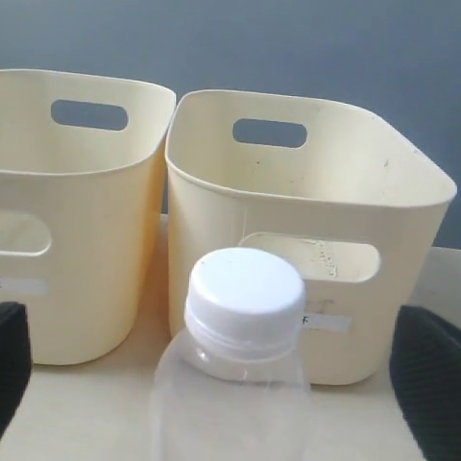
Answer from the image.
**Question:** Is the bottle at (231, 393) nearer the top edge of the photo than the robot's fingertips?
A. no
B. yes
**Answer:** A. no

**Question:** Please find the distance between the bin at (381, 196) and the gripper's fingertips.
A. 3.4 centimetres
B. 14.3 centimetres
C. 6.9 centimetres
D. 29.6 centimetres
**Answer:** D. 29.6 centimetres

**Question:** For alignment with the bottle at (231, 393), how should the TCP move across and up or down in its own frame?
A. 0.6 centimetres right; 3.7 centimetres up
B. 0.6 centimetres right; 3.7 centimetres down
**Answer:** B. 0.6 centimetres right; 3.7 centimetres down

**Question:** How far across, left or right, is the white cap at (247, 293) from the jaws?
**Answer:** 1.1 centimetres right.

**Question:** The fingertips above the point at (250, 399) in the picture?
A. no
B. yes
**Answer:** B. yes

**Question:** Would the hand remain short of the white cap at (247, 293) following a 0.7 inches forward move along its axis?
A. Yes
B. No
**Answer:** A. Yes

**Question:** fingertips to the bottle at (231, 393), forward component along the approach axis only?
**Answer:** 2.1 centimetres.

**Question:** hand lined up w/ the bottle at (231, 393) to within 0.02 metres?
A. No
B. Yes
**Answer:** A. No

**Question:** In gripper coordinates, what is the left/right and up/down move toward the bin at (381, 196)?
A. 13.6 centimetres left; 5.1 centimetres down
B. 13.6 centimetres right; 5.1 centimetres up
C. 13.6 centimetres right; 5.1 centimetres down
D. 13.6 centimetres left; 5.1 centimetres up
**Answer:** C. 13.6 centimetres right; 5.1 centimetres down

